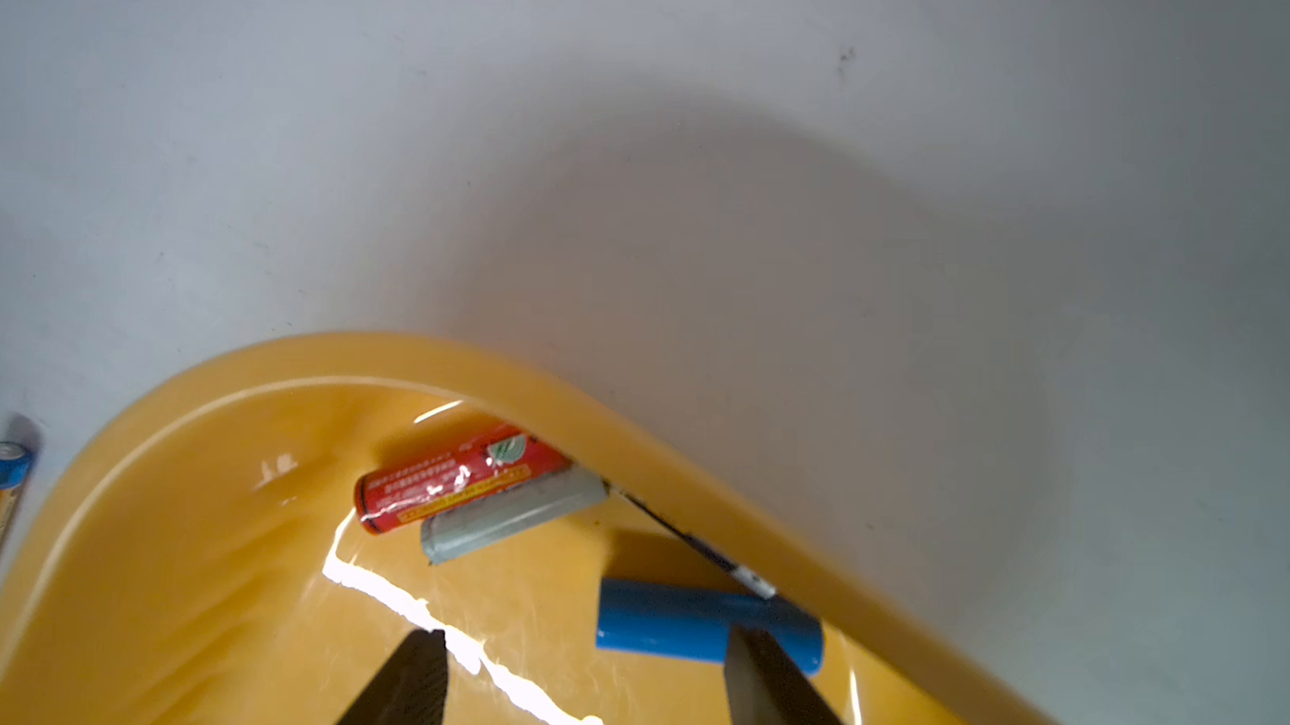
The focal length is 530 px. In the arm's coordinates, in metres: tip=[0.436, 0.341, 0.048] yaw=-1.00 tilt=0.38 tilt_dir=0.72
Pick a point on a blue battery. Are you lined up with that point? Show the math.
Blue battery: at (659, 617)
Going straight down, the gripper lands at: (589, 575)
Offset right in the picture ≈ 0.016 m
Offset up in the picture ≈ -0.005 m
Picture right, in the arm's axes = (cos(yaw), sin(yaw)) = (cos(-1.00), sin(-1.00)) = (0.540, -0.841)
Picture up, in the arm's axes = (-sin(yaw), cos(yaw)) = (0.841, 0.540)
Move = offset right × picture right + offset up × picture up = 0.016 × (0.540, -0.841) + (-0.005) × (0.841, 0.540) = (0.004, -0.016) m
Target = tip + move = (0.436, 0.341) + (0.004, -0.016) = (0.440, 0.325) m
Distance to move = √(0.004² + (-0.016)²) = 0.016 m
Lined up (within 0.02 m)? 0.016 < 0.02, so yes
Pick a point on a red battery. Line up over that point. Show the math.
Red battery: at (458, 479)
Going straight down, the gripper lands at: (589, 575)
Offset right in the picture ≈ -0.028 m
Offset up in the picture ≈ 0.023 m
Picture right, in the arm's axes = (cos(yaw), sin(yaw)) = (cos(-1.00), sin(-1.00)) = (0.540, -0.841)
Picture up, in the arm's axes = (-sin(yaw), cos(yaw)) = (0.841, 0.540)
Move = offset right × picture right + offset up × picture up = -0.028 × (0.540, -0.841) + 0.023 × (0.841, 0.540) = (0.004, 0.036) m
Target = tip + move = (0.436, 0.341) + (0.004, 0.036) = (0.440, 0.377) m
Distance to move = √(0.004² + 0.036²) = 0.036 m
Lined up already (within 0.02 m)? 0.036 ≥ 0.02, so no
